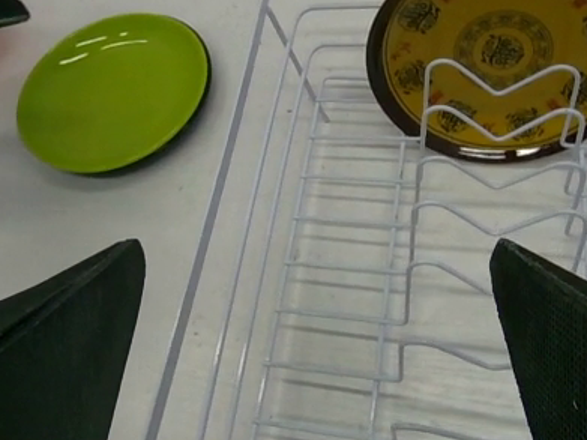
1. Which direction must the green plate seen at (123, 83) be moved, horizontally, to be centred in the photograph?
Right.
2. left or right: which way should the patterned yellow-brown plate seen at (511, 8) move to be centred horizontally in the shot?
Left.
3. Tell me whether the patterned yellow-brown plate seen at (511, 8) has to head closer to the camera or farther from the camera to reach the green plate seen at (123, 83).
Farther.
